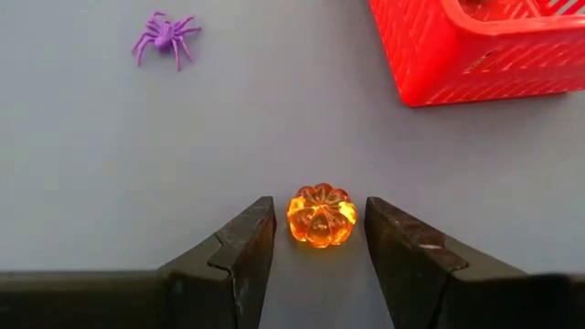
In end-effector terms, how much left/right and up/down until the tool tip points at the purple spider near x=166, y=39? Left by 2.6 inches; up by 2.4 inches.
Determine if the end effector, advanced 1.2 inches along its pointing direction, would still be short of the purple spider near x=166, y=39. Yes.
